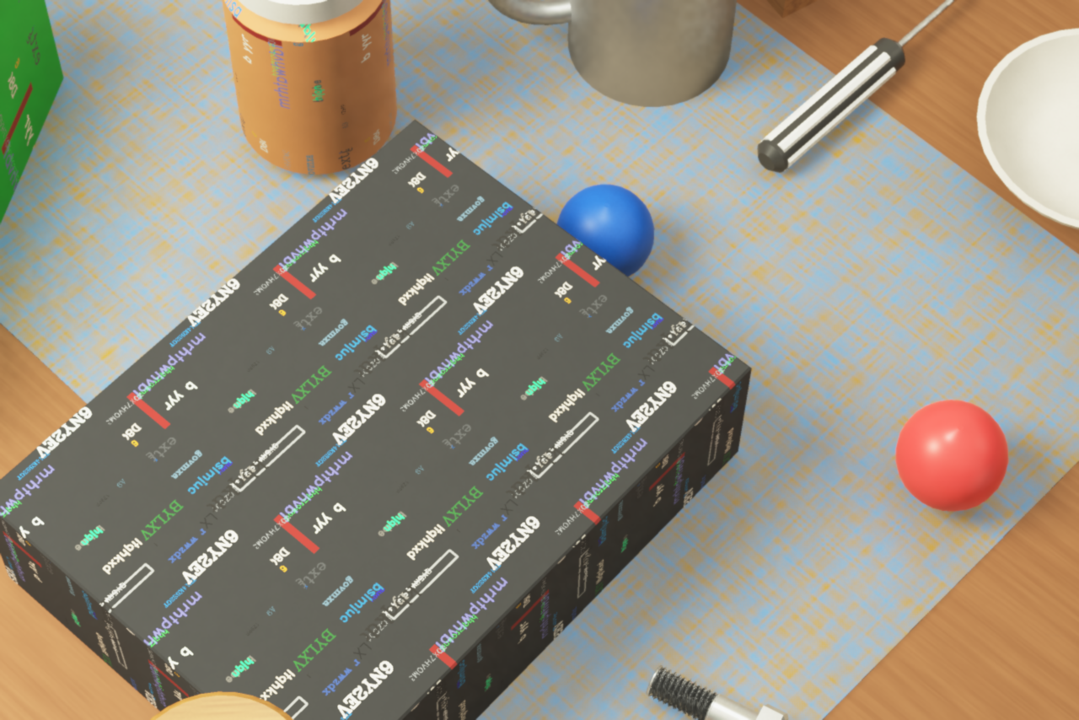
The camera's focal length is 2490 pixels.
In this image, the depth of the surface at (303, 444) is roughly 84 centimeters.
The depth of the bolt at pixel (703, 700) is 84 centimeters.
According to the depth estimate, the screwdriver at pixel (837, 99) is 98 centimeters from the camera.
